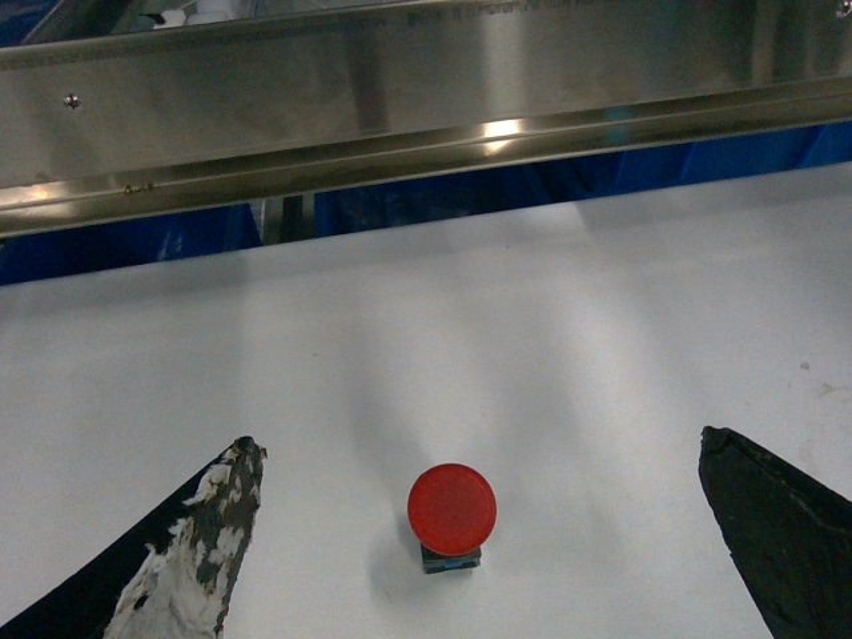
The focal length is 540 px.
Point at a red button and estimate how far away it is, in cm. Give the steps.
Position in the image: (450, 510)
Endpoints: (452, 463), (452, 555)
Apparent span = 555 - 463 = 92 px
Real span: about 3.8 cm
Distance = focal length * real span / apparent span = 540 * 3.8 / 92 = 22.3 cm
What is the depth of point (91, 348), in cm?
36.8
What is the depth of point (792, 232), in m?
0.410
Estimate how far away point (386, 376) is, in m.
0.348
